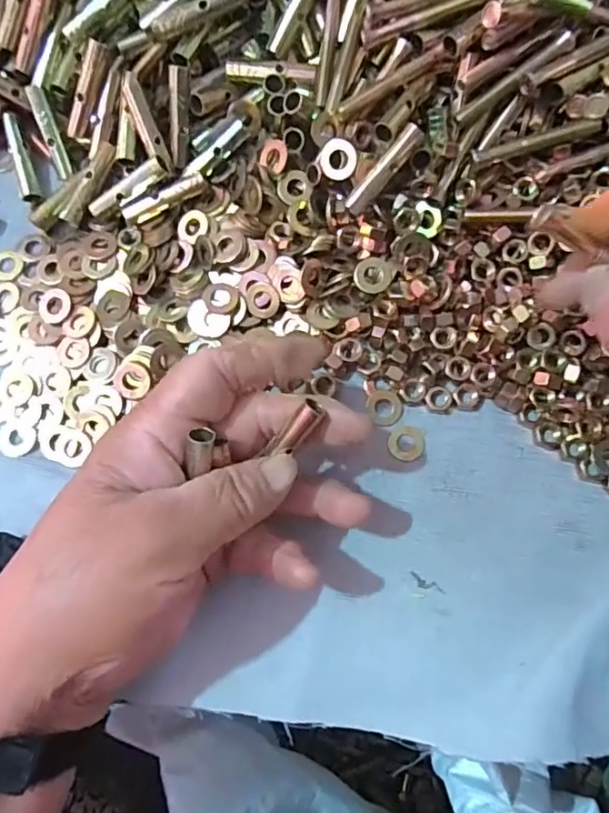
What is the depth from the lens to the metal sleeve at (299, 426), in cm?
21.1
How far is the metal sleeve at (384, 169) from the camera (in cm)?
24.5
